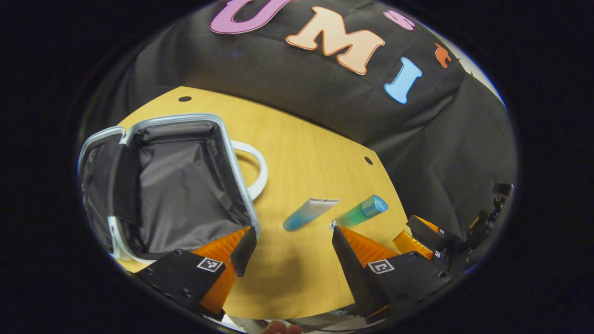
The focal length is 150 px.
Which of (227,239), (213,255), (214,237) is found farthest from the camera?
(214,237)

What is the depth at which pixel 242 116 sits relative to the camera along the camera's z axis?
449 mm

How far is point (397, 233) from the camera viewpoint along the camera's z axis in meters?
0.379

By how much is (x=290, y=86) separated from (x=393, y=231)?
0.684m

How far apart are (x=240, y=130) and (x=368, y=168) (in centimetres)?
51.5

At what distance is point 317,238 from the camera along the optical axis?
0.892ft

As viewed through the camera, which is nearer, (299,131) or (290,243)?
(290,243)

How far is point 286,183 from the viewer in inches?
13.47

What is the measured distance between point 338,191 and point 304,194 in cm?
11.6

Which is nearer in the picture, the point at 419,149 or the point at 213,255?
the point at 213,255

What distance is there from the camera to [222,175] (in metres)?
0.252

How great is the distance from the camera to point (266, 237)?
0.770 ft

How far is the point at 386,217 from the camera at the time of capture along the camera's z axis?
42.0 cm

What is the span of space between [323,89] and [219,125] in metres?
0.406

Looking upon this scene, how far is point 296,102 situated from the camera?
0.529m

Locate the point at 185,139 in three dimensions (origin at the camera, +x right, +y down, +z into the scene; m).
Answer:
(-0.250, -0.078, 0.257)

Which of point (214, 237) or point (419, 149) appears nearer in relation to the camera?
point (214, 237)

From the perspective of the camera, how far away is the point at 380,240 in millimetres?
329

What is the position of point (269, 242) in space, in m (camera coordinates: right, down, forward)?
(-0.048, 0.144, 0.230)

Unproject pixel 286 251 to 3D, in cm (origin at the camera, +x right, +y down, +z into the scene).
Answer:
(-2.0, 16.4, 22.9)

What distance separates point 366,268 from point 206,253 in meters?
0.103

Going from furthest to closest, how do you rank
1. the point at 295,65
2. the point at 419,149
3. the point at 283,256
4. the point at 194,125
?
the point at 419,149 > the point at 295,65 > the point at 194,125 > the point at 283,256

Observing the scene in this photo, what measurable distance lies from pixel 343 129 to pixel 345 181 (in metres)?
0.315
